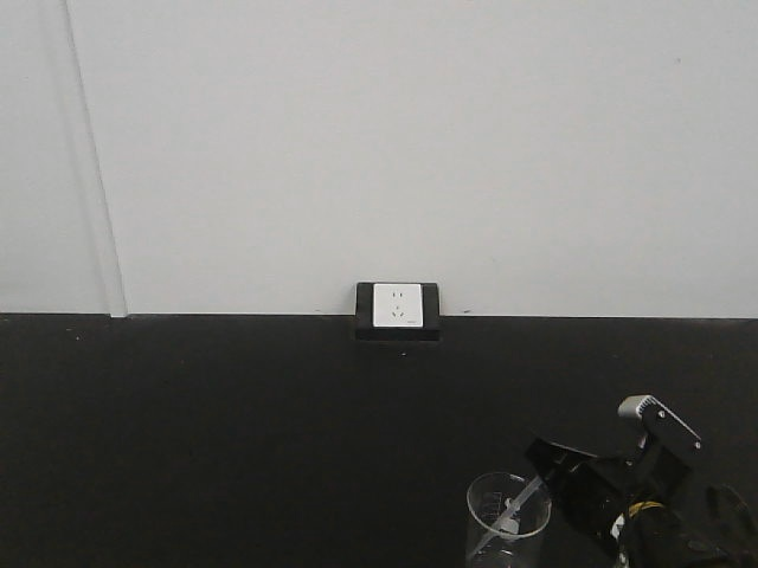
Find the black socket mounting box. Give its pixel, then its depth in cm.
(431, 330), 99.2 cm
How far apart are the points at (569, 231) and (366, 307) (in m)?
0.38
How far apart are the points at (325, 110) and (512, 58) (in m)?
0.30
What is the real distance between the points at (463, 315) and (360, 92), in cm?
43.4
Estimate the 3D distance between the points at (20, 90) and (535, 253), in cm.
88.0
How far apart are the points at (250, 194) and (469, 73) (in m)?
0.41
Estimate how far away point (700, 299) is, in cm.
106.2
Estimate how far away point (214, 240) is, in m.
1.02
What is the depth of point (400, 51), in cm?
89.3
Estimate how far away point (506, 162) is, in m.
0.96
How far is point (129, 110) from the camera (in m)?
0.94
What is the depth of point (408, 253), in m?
1.03
